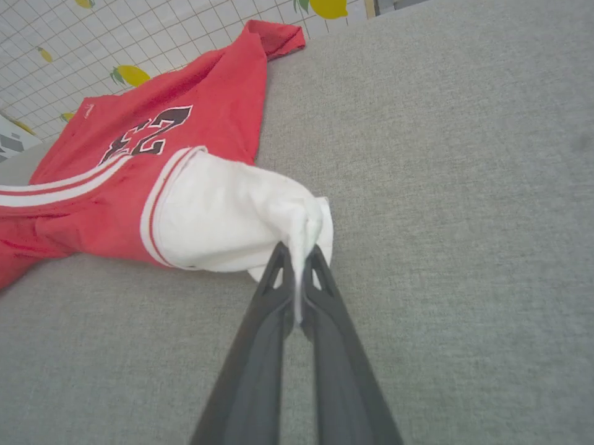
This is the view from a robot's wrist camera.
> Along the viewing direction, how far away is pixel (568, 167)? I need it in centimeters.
About 15.1cm.
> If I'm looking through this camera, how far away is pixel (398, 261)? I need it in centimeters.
About 15.4cm.
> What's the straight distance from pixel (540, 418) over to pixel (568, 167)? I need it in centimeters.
About 11.7cm.
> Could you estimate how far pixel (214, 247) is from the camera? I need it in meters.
About 0.142m.
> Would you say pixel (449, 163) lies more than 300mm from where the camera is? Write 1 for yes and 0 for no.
0
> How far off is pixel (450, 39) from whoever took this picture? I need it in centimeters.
About 23.2cm.
